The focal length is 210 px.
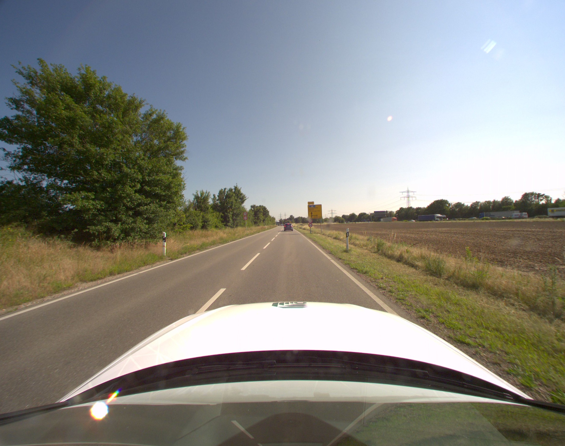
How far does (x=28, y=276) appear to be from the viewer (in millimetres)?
5498

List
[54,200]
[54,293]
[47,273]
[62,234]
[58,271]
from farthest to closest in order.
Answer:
1. [62,234]
2. [54,200]
3. [58,271]
4. [47,273]
5. [54,293]

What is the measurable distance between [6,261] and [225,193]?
3299 cm

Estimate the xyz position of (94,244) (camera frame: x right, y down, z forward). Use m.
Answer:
(-9.39, 1.11, 10.33)

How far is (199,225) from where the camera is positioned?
68.0 ft

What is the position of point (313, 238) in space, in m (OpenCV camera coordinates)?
(2.63, 1.62, 20.27)

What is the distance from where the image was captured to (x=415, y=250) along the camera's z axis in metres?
8.21

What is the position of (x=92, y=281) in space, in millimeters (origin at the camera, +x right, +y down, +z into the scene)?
(-5833, 1771, 6373)

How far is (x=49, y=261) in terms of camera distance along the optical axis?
6.23m

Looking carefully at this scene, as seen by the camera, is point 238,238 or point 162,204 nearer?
point 162,204

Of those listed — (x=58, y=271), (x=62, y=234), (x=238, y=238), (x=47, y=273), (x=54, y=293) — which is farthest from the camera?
(x=238, y=238)

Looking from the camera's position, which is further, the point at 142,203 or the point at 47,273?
the point at 142,203

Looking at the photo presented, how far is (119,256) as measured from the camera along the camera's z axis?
8296 millimetres

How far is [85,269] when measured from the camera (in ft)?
22.0

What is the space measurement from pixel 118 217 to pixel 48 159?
3726 mm

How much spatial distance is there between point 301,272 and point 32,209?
12069mm

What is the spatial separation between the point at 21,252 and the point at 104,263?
191cm

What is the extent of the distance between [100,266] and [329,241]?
13.7m

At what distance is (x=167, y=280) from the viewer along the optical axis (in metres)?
5.82

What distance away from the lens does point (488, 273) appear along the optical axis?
208 inches

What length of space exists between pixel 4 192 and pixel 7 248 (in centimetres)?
526

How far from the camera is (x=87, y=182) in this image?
1127 cm
